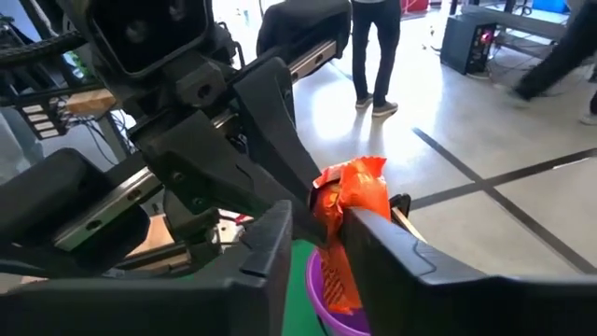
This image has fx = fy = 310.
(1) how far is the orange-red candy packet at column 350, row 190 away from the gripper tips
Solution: 0.5 in
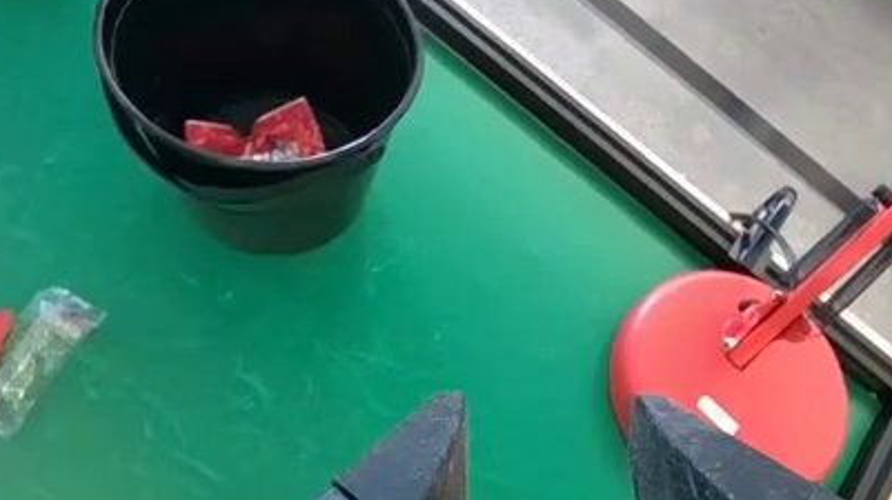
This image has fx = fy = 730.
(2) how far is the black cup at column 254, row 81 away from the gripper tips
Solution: 15.6 in
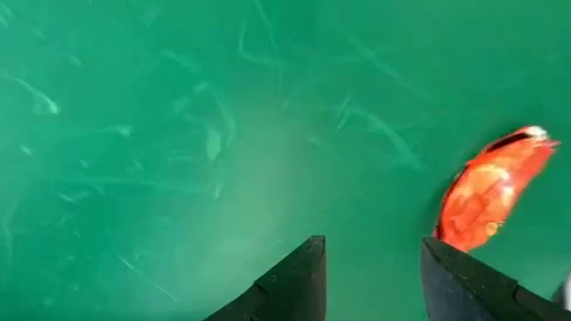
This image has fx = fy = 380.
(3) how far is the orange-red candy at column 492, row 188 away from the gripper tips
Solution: 4.0 in
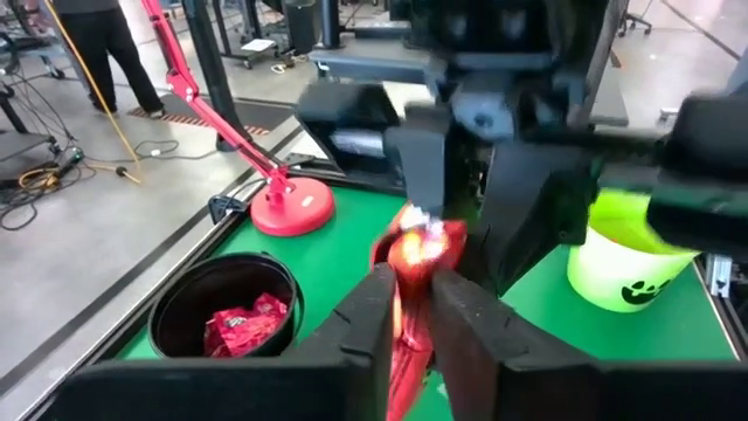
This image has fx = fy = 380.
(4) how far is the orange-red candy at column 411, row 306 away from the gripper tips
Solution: 0.4 in
